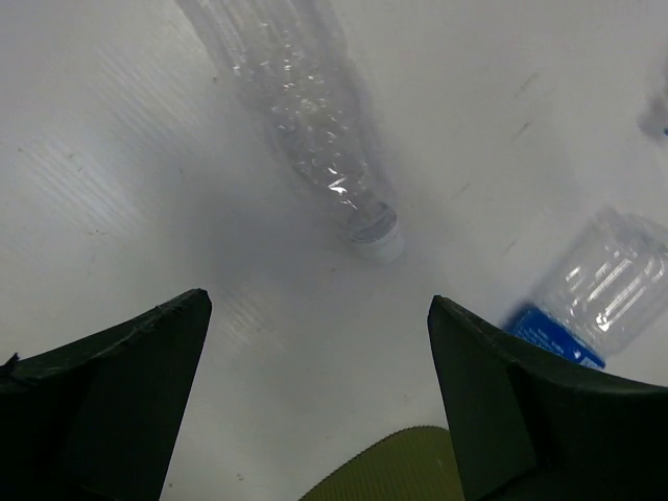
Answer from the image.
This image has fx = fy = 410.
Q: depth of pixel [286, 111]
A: 9.4 inches
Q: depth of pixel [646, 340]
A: 14.7 inches
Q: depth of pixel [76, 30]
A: 8.1 inches
